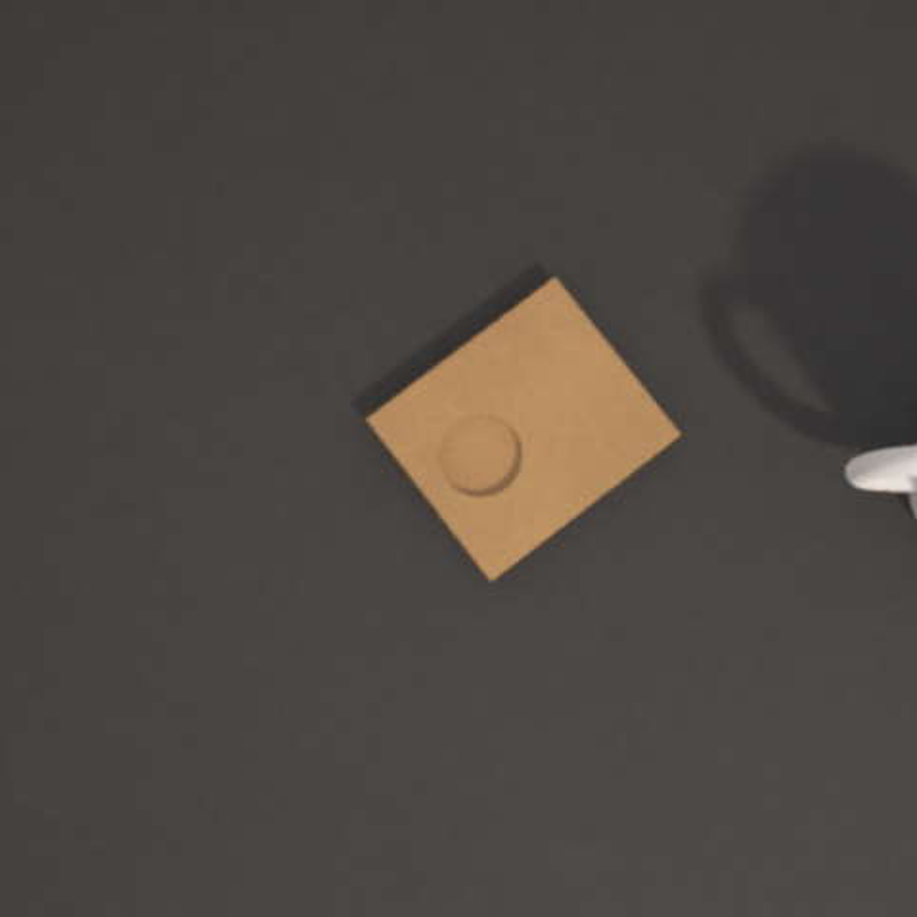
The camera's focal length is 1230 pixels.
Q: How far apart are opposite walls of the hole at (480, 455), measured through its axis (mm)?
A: 33
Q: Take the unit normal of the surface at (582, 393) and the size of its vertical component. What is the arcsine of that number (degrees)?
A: 90
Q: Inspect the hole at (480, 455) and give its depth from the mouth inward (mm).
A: 3
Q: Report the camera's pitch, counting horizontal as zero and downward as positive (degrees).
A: 83
